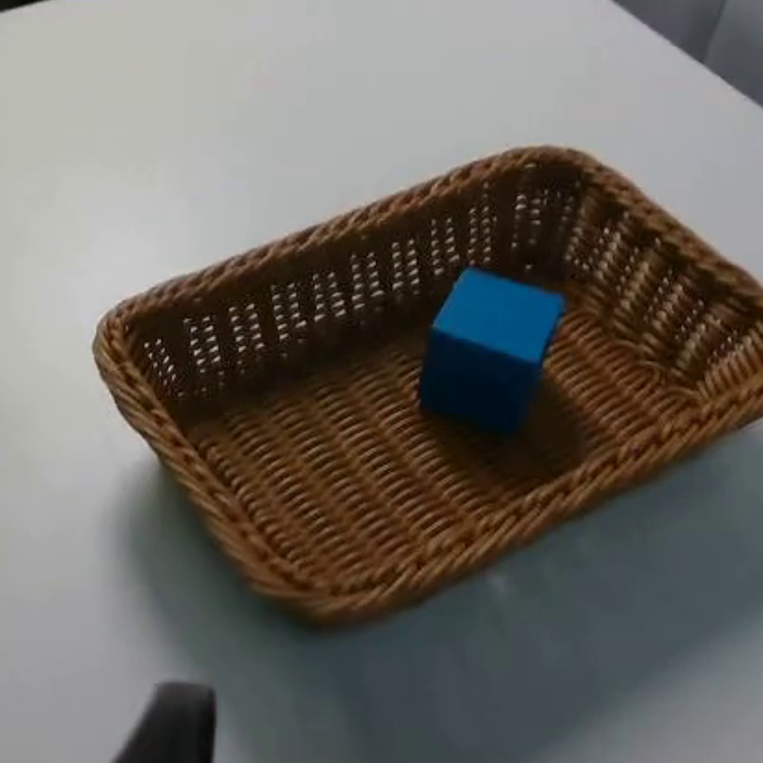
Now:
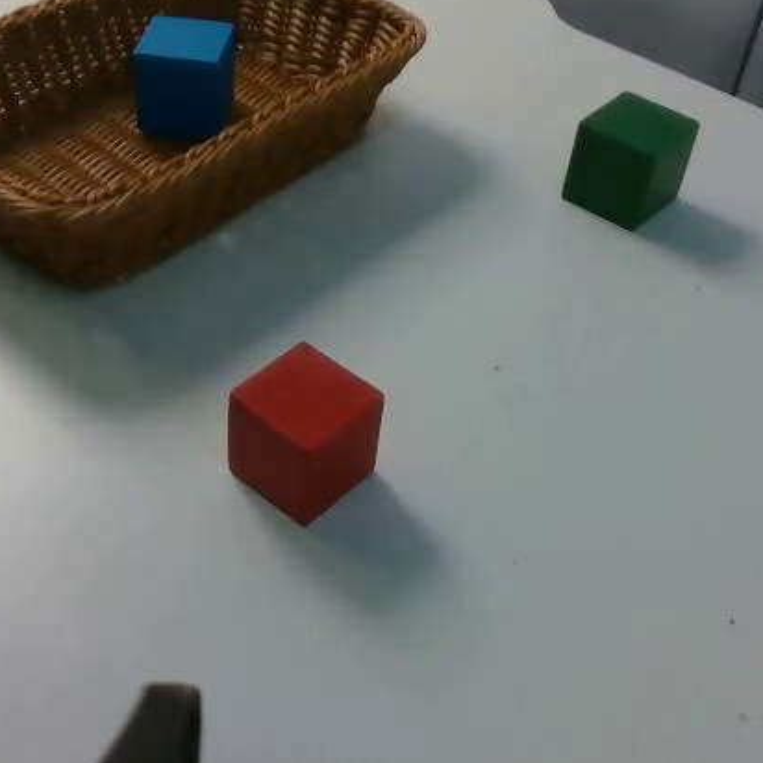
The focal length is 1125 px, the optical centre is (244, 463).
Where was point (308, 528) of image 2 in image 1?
out of view
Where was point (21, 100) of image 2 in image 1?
[283, 335]
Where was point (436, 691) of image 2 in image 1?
out of view
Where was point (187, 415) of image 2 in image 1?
out of view
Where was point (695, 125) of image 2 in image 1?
out of view
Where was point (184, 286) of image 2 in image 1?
[438, 651]
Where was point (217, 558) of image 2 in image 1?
out of view
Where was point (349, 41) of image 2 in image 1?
[706, 326]
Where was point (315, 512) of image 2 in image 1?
out of view
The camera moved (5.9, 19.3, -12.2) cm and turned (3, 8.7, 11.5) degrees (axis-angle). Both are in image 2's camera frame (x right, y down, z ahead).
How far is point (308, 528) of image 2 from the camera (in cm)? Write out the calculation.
Same point in image 1: out of view, so can't triangulate
Depth by eye ≈ 49.9 cm
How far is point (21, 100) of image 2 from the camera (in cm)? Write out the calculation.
Same point in image 1: (283, 335)
Lens distortion: small
Without the rotation = (283, 335) rotated by (-3, -8.7, -11.5) degrees = (92, 405)
Shift in y = 405 - 100 = 305 px
Pixels from centre = 405 - 463 = -58 px
Depth = (focal length × move down - pixels from centre × move ahead) / shift = (1125 × 19.3 - (-58) × (-12.2)) / 305 = (21712.5 - 707.6) / 305 = 21004.9 / 305 = 68.9 cm
